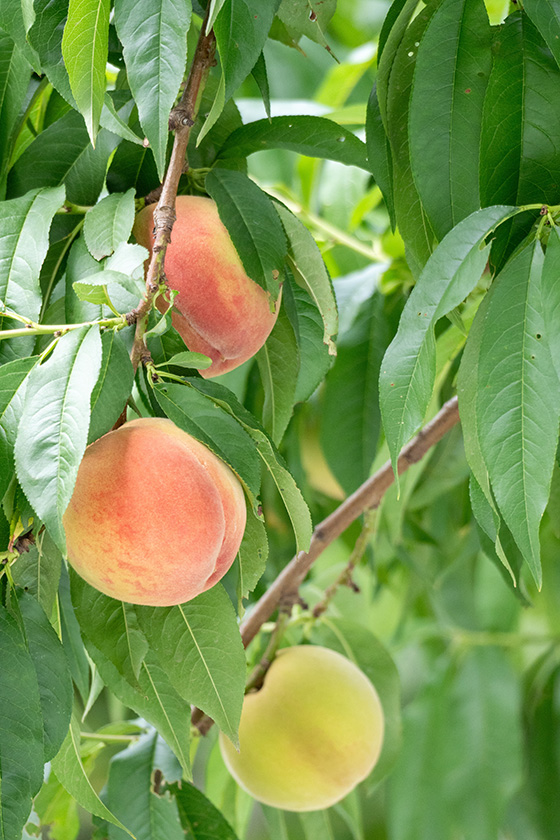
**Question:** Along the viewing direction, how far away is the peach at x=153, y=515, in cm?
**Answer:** 50.3 centimeters

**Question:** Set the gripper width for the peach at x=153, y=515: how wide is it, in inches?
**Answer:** 2.7 inches

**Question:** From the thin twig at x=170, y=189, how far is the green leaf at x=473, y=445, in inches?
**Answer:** 6.2 inches

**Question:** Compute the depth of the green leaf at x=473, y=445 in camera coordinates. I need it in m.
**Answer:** 0.542 meters

